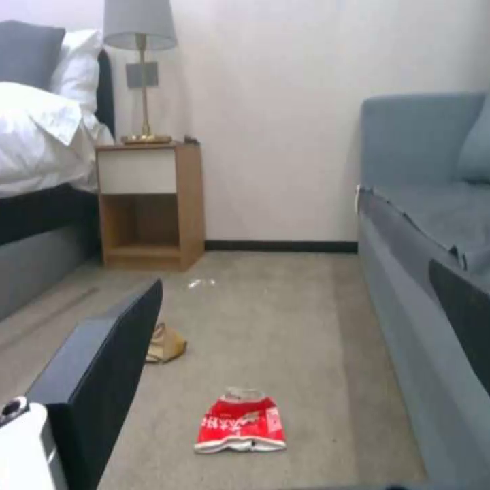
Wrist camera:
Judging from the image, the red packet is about 6.1 inches long.
